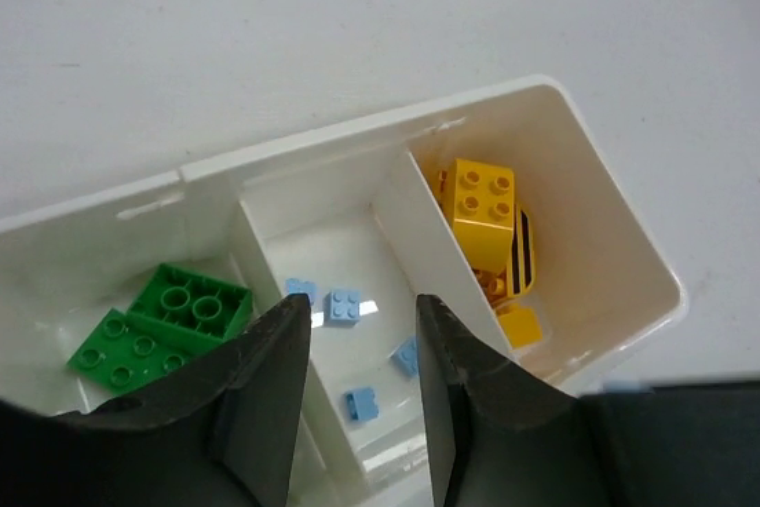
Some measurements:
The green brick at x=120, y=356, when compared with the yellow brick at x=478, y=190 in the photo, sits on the left.
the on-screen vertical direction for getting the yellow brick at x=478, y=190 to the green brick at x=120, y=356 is down
